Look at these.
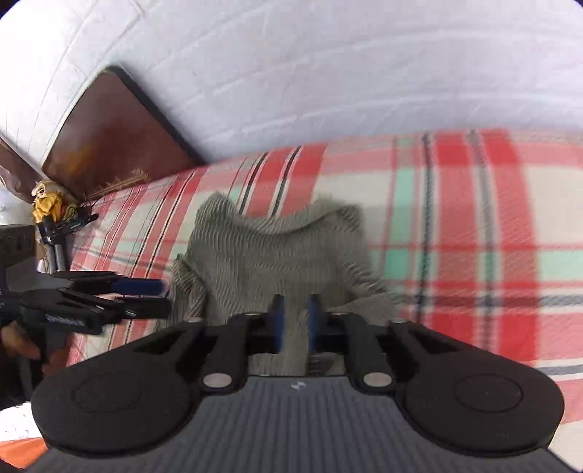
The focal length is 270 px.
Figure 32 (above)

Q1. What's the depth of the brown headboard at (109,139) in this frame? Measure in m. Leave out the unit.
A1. 0.412

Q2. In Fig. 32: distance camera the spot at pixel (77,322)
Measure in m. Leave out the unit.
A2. 0.145

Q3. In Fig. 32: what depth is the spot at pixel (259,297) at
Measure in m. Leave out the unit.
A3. 0.217

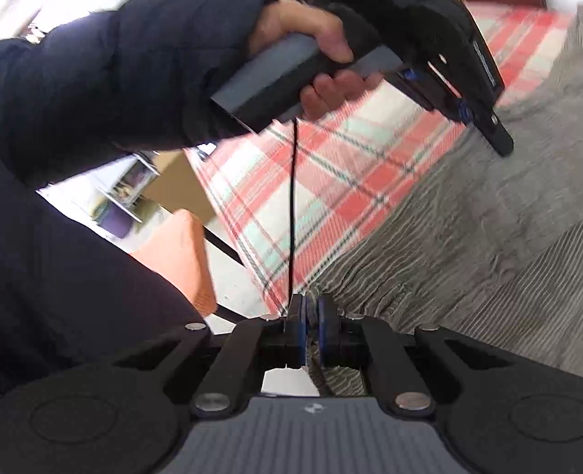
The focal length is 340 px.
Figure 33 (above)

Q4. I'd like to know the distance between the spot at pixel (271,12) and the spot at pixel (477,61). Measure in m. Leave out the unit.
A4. 0.143

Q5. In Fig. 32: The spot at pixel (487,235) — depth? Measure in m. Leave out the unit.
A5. 0.162

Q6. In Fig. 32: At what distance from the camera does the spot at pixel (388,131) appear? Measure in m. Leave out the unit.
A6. 0.302

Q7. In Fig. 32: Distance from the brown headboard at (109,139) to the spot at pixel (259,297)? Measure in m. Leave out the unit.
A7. 0.458

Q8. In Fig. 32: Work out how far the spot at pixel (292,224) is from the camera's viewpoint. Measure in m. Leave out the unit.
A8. 0.222

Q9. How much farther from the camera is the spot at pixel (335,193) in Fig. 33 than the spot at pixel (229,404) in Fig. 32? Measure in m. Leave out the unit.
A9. 0.386

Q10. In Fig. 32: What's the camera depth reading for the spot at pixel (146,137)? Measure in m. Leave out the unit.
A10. 0.394

